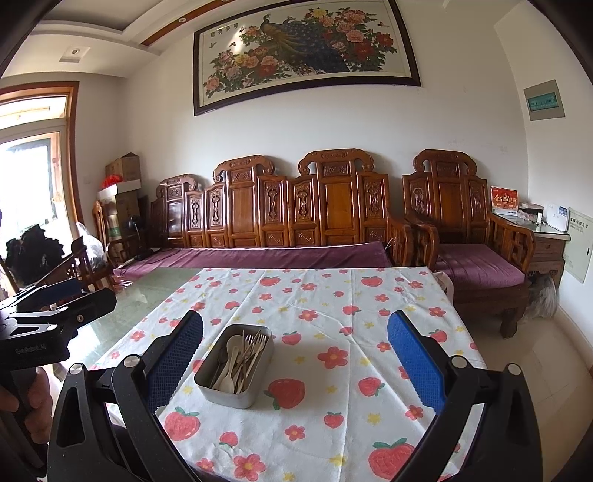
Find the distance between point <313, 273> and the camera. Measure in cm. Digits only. 89.0
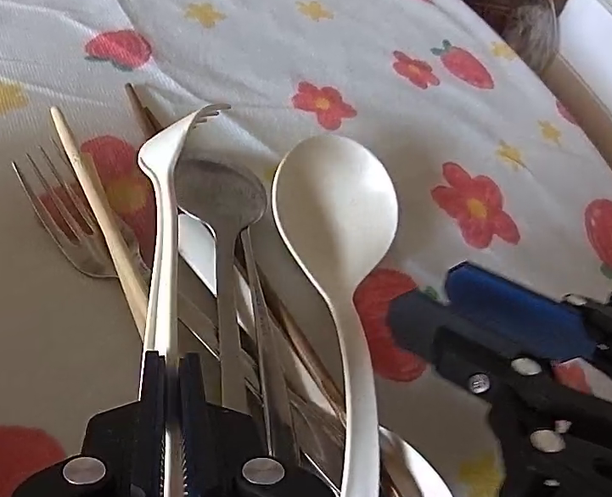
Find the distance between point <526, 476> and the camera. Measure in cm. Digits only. 9.5
